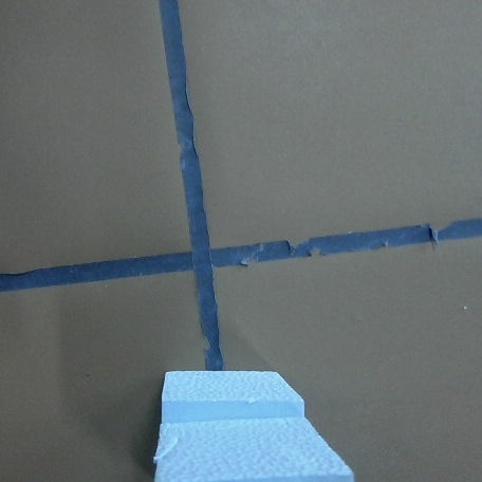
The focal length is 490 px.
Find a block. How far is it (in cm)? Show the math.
Pixel: (282, 402)
Opposite edges: (162, 396), (300, 396)
Apparent span = 300 − 162 = 138 px
Real span ≈ 6.4 cm
Distance = focal length × real span / apparent span = 490 × 6.4 / 138 = 22.7 cm
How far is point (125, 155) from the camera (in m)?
0.262
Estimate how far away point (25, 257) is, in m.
0.258
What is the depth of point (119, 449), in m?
0.259
